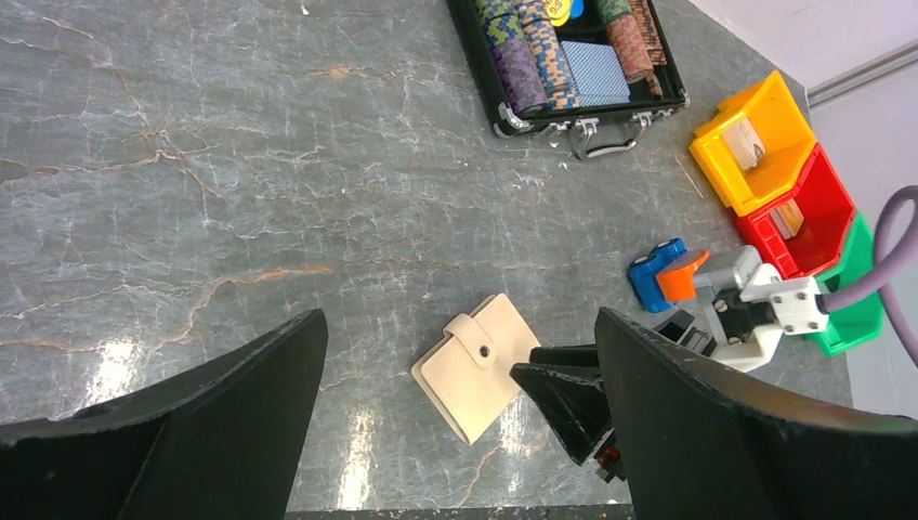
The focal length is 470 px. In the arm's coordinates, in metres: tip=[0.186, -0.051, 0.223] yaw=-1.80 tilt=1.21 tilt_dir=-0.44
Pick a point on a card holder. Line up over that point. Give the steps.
Card holder: at (460, 373)
Going straight down, the gripper lands at: (314, 360)
Offset right in the picture ≈ 0.106 m
Offset up in the picture ≈ -0.007 m
Picture right, in the arm's axes = (cos(yaw), sin(yaw)) = (cos(-1.80), sin(-1.80)) = (-0.227, -0.974)
Picture up, in the arm's axes = (-sin(yaw), cos(yaw)) = (0.974, -0.227)
Move = offset right × picture right + offset up × picture up = 0.106 × (-0.227, -0.974) + (-0.007) × (0.974, -0.227) = (-0.031, -0.102) m
New position = tip + move = (0.186, -0.051) + (-0.031, -0.102) = (0.155, -0.153) m
Length of the move = √((-0.031)² + (-0.102)²) = 0.107 m
Lined up already (within 0.02 m)? 0.107 ≥ 0.02, so no
